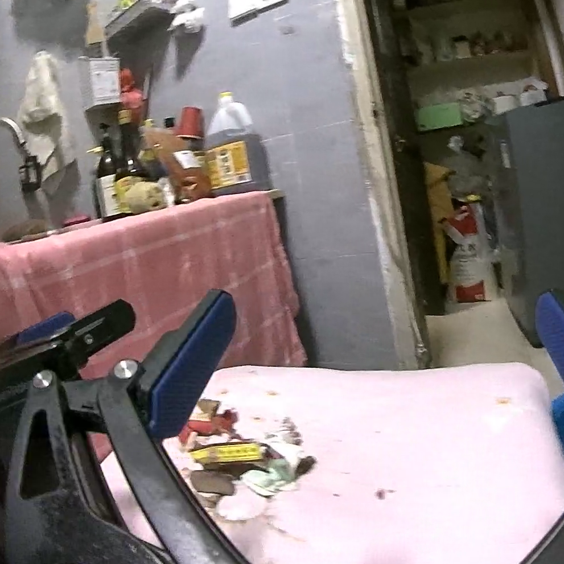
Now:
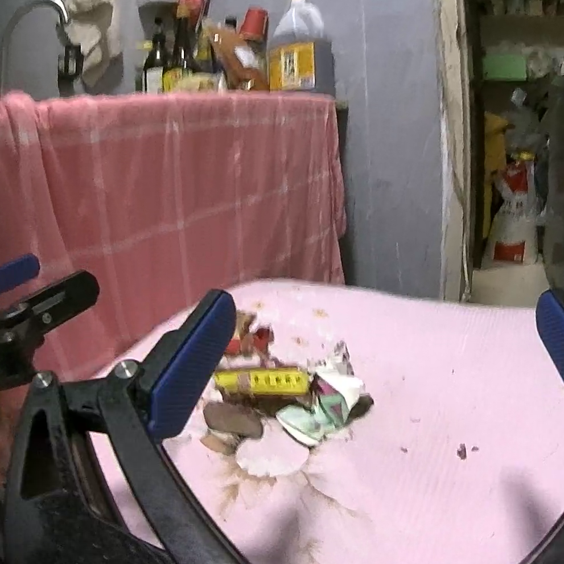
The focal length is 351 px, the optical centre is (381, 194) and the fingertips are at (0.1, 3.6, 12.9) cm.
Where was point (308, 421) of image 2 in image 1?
[265, 479]
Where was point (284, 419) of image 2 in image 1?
[248, 479]
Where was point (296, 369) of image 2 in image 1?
[252, 442]
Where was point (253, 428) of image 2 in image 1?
[227, 487]
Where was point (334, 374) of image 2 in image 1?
[281, 444]
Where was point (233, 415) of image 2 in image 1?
[211, 479]
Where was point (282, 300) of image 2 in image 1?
[241, 385]
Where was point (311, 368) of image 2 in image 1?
[265, 440]
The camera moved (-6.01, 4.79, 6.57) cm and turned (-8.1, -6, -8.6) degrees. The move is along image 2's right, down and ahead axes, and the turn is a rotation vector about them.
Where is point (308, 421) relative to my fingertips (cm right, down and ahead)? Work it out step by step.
In image 1: (265, 479)
Lens distortion: too large to triangulate
Depth ~ 18.8 cm
Right of the camera ~ -4.7 cm
Down from the camera ~ 14.7 cm
Offset = (right, down, depth) - fingertips = (-4.7, 14.7, 18.8) - (0.1, 3.6, 12.9) = (-4.8, 11.1, 5.9) cm
If I closed now, would that point be between the fingertips? no
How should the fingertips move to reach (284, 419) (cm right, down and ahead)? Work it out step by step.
In image 1: (248, 479)
Lens distortion: too large to triangulate
Depth ~ 18.2 cm
Right of the camera ~ -6.1 cm
Down from the camera ~ 14.3 cm
Offset = (right, down, depth) - fingertips = (-6.1, 14.3, 18.2) - (0.1, 3.6, 12.9) = (-6.2, 10.7, 5.3) cm
If I closed now, would that point be between the fingertips? no
